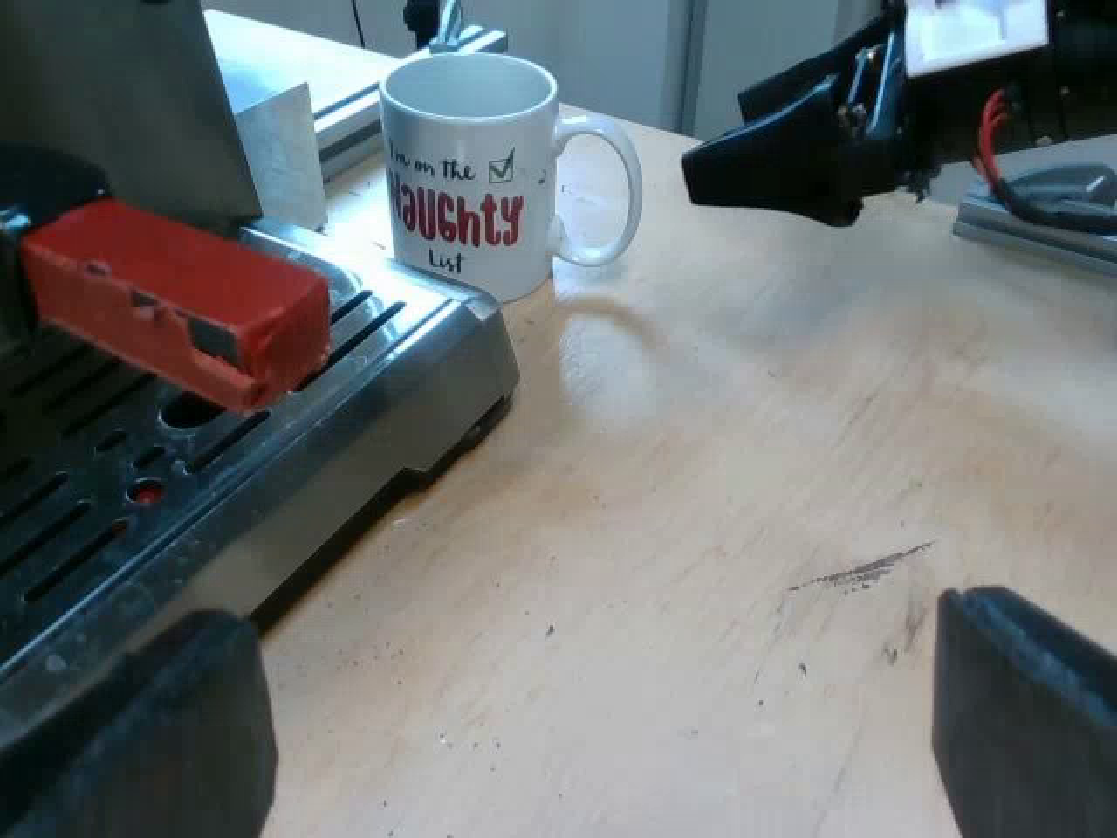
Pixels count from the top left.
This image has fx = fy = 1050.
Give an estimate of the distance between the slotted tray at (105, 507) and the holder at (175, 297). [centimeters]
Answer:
18.8 cm.
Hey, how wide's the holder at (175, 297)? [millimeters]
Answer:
24 mm.
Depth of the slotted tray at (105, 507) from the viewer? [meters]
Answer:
0.322 m.
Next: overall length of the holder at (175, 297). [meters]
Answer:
0.050 m.
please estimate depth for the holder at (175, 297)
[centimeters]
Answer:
15.9 cm.
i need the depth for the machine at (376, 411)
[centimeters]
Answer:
37.0 cm.
